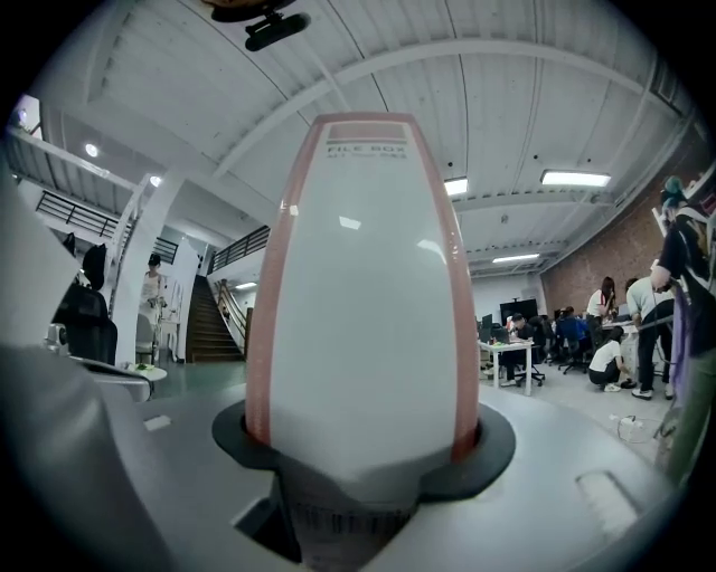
Question: Tell me the distance from the camera to the spot at x=496, y=365. [metres] Leave out the unit.
Answer: 1.75

Question: What's the distance from my viewpoint to the spot at x=237, y=364, in metres? Leave out the unit.
Answer: 2.89

Question: Along the viewing direction, how far away is the spot at x=213, y=190, in metres? Leave out the unit.
Answer: 1.52

Question: Let me know the depth of the spot at x=262, y=235. [metres] Leave out the unit.
Answer: 4.36

Question: Please report the distance between the lens and the spot at x=486, y=375. [metres] Leave out the unit.
Answer: 2.46

